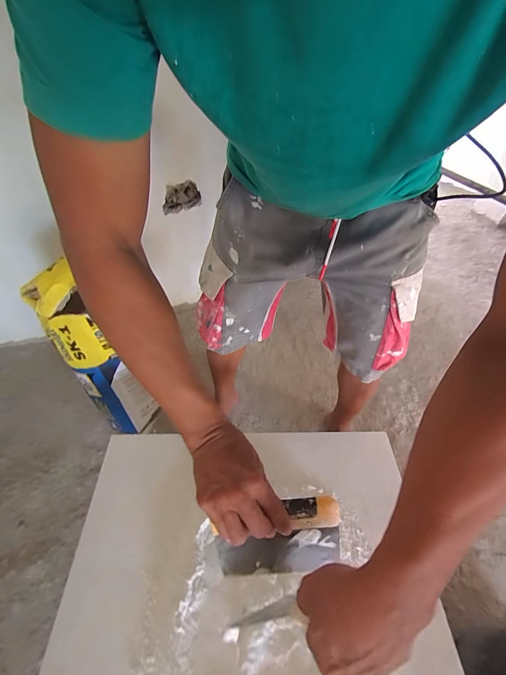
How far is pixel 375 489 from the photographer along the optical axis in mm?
596

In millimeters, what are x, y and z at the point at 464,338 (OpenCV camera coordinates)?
(863, 5, 1257)

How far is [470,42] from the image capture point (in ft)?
0.54

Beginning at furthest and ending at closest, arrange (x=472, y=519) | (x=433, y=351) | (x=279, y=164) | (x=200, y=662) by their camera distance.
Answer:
(x=433, y=351) → (x=200, y=662) → (x=279, y=164) → (x=472, y=519)

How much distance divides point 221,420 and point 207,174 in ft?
3.18

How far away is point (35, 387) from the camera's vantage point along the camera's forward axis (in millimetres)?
1168

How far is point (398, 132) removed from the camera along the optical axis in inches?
8.63

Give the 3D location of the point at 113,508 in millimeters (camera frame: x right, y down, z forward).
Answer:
(-263, 321, 578)

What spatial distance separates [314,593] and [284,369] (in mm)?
953

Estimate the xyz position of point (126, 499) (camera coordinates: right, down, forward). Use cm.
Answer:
(-24.4, 31.0, 59.1)

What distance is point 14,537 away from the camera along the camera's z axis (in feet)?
2.69

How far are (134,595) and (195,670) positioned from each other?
0.455ft

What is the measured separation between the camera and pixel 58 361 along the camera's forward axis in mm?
1259

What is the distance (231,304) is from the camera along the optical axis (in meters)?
0.63

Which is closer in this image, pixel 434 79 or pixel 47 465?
pixel 434 79

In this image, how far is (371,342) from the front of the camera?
0.62 metres

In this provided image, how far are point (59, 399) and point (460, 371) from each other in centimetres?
130.8

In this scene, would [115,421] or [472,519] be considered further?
[115,421]

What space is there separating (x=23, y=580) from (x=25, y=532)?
0.11 metres

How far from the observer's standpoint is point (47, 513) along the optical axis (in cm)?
86.0

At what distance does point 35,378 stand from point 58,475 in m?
0.44

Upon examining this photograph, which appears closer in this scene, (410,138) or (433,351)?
(410,138)

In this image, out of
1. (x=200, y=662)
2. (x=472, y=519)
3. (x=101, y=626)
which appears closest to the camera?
(x=472, y=519)
